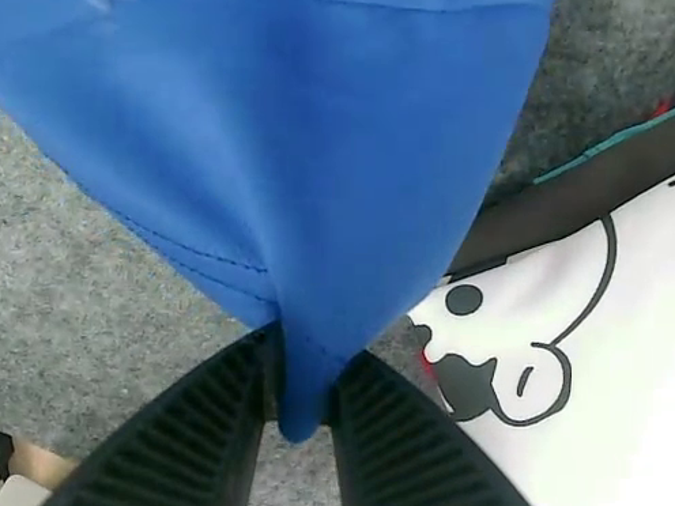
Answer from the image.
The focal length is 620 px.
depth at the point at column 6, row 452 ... 26.7 cm.
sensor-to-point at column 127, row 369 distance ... 25.3 cm.
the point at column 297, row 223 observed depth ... 13.5 cm.
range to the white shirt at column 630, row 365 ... 19.4 cm.
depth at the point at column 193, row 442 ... 9.6 cm.
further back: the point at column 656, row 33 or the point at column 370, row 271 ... The point at column 656, row 33.
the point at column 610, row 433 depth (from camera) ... 19.7 cm.
